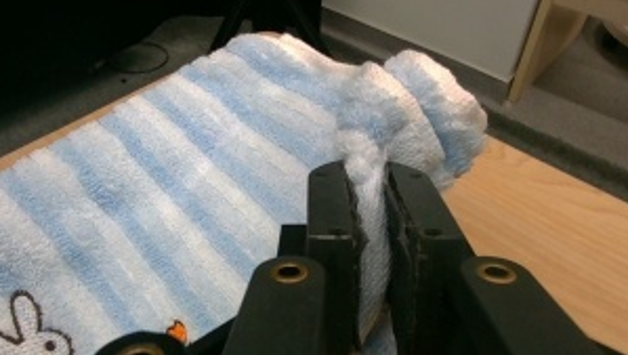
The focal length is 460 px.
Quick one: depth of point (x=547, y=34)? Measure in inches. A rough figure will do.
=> Maybe 50 in.
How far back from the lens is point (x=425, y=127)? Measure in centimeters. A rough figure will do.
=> The camera is 13 cm from point (x=425, y=127).
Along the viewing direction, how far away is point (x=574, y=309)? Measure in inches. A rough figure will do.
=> Approximately 11 in.
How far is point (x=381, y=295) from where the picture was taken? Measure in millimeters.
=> 91 mm from the camera.
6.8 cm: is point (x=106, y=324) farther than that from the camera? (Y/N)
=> Y.
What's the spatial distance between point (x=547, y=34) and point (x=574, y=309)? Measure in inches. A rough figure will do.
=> It comes to 48 in.
